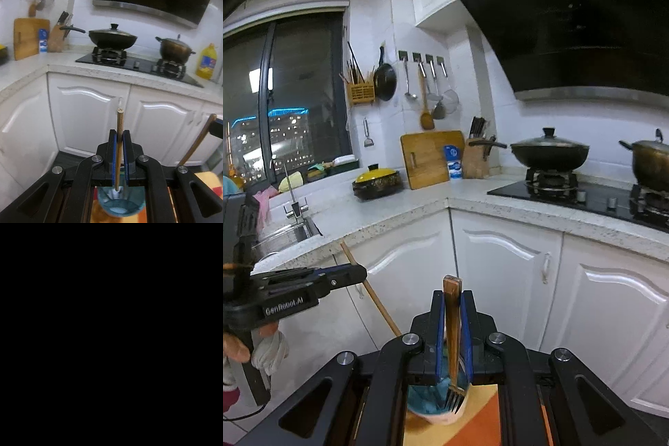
[request] So how far away from us is the speckled counter at column 140, row 77 in this picture?
[reply] About 54.8 centimeters
[request] Depth of the teal cup at column 120, row 206 from the viewer?
[reply] About 28.5 centimeters
[request] Give an estimate of the distance between the wooden chopstick at column 119, row 125 and the teal cup at column 120, row 206.
[reply] About 30.8 centimeters
[request] Which one's nearer, the pot at column 175, row 49 or the oil bottle at column 206, row 63?
[reply] The pot
[request] Which is farther away in this picture, the wok at column 112, row 37 or the wooden chopstick at column 119, row 125?
[reply] The wok
[request] Let me know the depth of pixel column 172, row 31.
[reply] About 86.3 centimeters
[request] From where this photo was taken, how far away is pixel column 148, row 24?
[reply] About 86.6 centimeters
[request] Work out which of pixel column 120, row 82 and pixel column 95, row 12 is closer to the camera.
[reply] Pixel column 120, row 82
